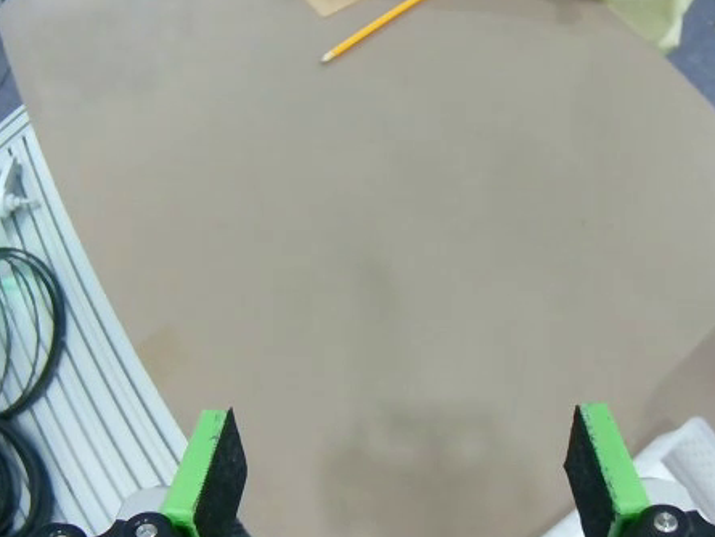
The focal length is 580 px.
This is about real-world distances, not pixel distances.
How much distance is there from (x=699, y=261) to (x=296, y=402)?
0.38 metres

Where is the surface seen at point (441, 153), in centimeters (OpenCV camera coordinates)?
(7.5, -10.4, 51.9)

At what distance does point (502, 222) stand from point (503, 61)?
173mm

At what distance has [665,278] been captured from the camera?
0.46 m

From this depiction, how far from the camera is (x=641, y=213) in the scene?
1.581 ft

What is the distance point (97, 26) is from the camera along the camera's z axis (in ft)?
2.04

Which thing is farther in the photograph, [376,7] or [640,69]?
[376,7]

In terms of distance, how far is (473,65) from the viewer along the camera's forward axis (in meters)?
0.54

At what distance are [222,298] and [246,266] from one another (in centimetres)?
3.5

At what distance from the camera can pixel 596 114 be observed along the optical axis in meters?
0.51

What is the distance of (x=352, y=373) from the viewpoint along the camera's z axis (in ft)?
1.55

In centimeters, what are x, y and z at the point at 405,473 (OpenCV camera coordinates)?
(3.6, 16.3, 44.6)

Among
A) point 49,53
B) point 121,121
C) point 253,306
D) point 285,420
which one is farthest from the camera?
point 49,53

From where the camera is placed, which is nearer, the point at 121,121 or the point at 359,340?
the point at 359,340

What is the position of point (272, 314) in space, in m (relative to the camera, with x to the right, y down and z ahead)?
(-0.073, 0.039, 0.495)

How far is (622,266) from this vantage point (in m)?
0.47

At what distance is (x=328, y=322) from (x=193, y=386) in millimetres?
130

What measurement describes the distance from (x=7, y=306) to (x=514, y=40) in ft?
2.30

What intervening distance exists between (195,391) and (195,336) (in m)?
0.05

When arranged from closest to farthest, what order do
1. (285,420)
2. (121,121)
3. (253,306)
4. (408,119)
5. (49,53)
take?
1. (285,420)
2. (253,306)
3. (408,119)
4. (121,121)
5. (49,53)

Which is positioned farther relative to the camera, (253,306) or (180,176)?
(180,176)

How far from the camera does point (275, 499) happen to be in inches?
17.73

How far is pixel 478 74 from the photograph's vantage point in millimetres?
540
